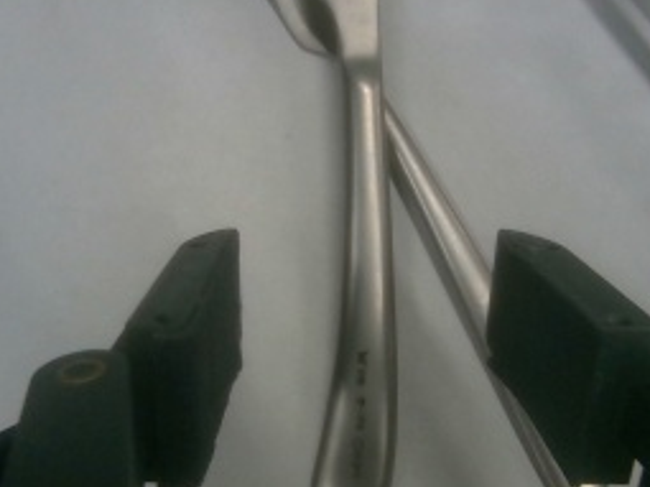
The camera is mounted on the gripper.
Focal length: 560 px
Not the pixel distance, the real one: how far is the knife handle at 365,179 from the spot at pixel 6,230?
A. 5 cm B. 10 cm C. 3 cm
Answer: B
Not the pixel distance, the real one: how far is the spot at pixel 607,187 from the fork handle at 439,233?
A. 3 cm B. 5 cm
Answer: B
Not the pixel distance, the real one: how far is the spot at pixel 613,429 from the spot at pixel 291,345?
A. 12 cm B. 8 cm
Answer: B
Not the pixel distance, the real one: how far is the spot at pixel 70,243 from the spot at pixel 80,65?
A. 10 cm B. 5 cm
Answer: B
